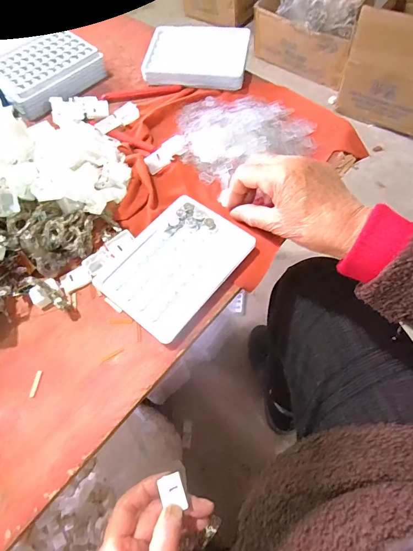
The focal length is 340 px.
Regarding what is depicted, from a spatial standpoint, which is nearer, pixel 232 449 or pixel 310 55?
pixel 232 449

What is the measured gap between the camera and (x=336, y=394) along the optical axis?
369mm

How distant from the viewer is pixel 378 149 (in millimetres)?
1091

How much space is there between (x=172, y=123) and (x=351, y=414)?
39.1 cm

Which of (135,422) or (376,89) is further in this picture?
(376,89)

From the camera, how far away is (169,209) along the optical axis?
35.3 centimetres

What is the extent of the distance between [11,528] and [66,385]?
10.1cm

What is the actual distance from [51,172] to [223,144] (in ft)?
0.615

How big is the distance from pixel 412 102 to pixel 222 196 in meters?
0.969

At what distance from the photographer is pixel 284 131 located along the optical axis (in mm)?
404

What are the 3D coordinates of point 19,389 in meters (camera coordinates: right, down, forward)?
(-0.157, 0.096, 0.289)

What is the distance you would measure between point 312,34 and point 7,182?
124.1cm

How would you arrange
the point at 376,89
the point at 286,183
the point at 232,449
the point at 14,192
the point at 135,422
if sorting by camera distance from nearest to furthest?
the point at 286,183, the point at 14,192, the point at 135,422, the point at 232,449, the point at 376,89

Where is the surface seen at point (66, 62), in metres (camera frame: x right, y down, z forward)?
(-0.184, -0.281, 0.454)

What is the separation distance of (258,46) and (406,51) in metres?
0.573

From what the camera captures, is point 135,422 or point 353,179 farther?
point 353,179

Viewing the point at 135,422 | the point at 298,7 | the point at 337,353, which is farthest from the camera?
the point at 298,7

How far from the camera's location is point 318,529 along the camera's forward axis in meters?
0.281

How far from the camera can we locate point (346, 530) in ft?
0.879

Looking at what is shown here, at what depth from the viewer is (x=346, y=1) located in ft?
3.988

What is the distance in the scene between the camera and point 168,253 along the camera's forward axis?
1.092 feet

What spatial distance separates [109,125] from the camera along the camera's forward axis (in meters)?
0.421

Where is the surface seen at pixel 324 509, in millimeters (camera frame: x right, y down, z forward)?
(104, 205, 302)
